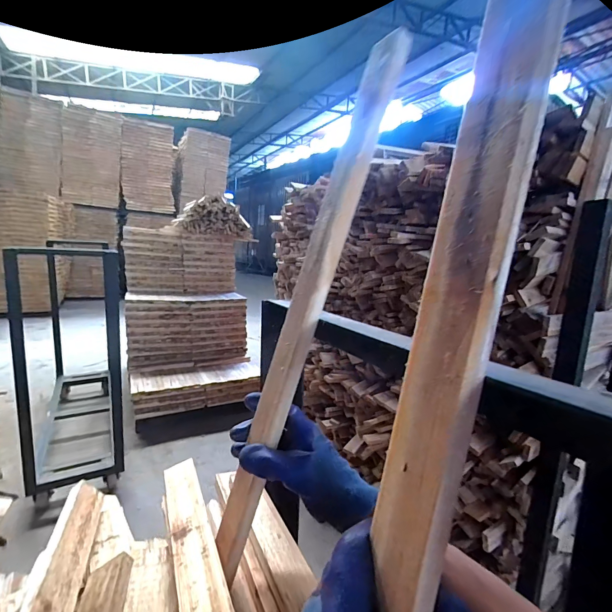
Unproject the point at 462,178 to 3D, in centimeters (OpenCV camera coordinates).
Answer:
(9.3, -7.6, 20.0)

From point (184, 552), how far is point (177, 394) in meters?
2.24

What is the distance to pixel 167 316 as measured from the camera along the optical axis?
2666 mm

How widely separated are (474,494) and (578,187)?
969 mm

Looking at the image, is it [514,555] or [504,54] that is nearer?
[504,54]

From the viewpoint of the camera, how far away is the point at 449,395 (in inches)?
7.16

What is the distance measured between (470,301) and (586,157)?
0.80 metres

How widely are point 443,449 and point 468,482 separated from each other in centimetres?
117.5

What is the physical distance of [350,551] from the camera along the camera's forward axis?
0.680ft

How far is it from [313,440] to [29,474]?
190.2 centimetres

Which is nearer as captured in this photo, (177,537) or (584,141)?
(177,537)

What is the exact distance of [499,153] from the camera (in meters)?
0.18

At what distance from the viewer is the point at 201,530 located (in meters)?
0.37

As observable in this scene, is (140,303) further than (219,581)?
Yes

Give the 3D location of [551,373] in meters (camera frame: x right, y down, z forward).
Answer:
(0.651, 0.180, 0.896)

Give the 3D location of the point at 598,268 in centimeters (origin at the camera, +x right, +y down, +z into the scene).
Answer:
(67.4, -8.7, 77.7)

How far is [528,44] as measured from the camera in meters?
0.18

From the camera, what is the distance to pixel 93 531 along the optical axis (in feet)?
1.33

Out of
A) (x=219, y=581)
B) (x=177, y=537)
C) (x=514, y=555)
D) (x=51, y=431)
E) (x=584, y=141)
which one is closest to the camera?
(x=219, y=581)

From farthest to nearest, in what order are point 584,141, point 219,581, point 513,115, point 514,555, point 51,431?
point 51,431, point 514,555, point 584,141, point 219,581, point 513,115

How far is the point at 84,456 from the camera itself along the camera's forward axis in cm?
185.6

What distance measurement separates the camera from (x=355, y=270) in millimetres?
1423

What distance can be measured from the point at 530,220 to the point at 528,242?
81mm
